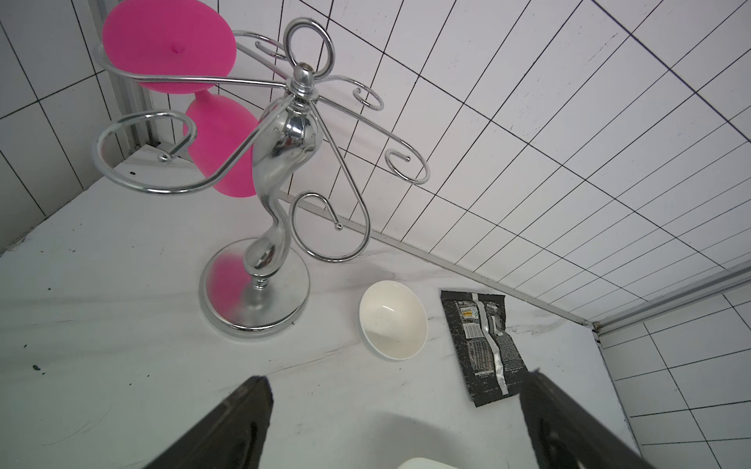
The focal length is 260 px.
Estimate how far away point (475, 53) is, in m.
0.357
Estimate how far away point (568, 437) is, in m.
0.067
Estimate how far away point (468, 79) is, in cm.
37.9
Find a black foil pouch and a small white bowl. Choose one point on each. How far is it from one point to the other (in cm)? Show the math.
Black foil pouch: at (494, 368), depth ≈ 50.7 cm
Small white bowl: at (392, 318), depth ≈ 46.3 cm
Difference across the image ≈ 22.2 cm
Depth difference = 50.7 - 46.3 = 4.4 cm
Total distance = √(difference across the image² + depth difference²) = √(22.2² + 4.4²) = 22.6 cm
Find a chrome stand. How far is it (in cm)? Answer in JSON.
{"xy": [254, 289], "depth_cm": 39.2}
